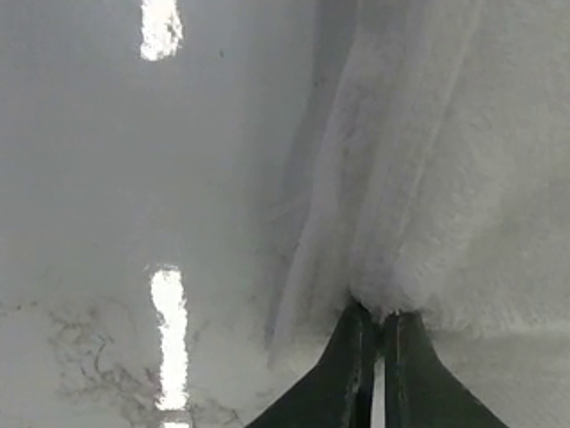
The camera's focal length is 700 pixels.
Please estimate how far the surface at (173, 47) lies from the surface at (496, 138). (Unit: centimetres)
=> 5.8 centimetres
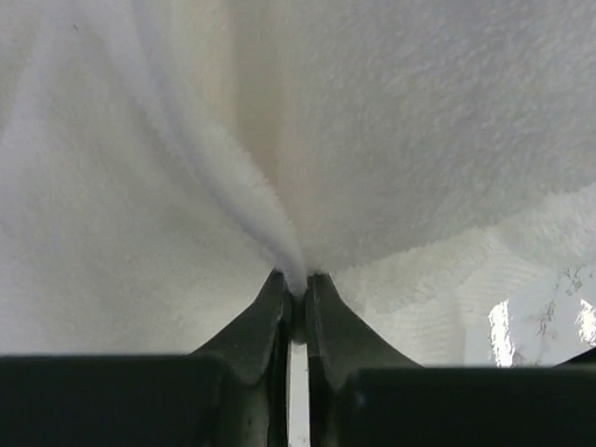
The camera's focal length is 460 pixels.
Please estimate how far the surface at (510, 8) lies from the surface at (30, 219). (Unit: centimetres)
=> 21.1 centimetres
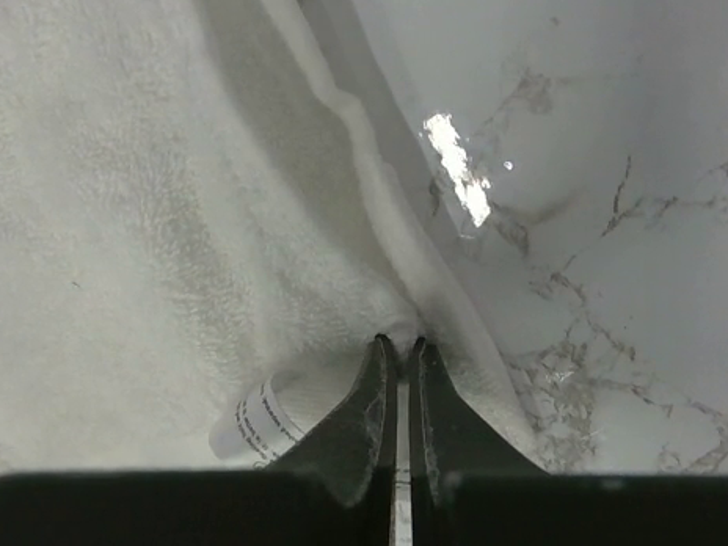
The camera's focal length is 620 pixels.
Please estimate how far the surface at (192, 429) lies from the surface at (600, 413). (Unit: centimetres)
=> 12.4 centimetres
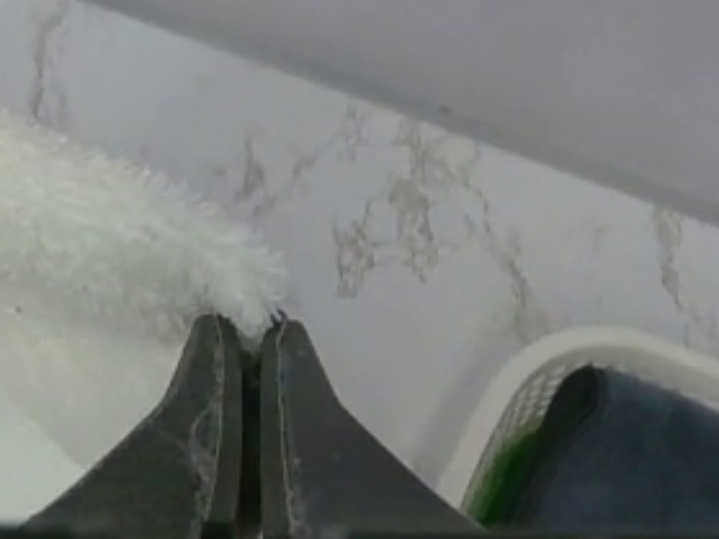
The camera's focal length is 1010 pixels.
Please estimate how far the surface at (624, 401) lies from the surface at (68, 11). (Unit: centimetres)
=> 43.6 centimetres
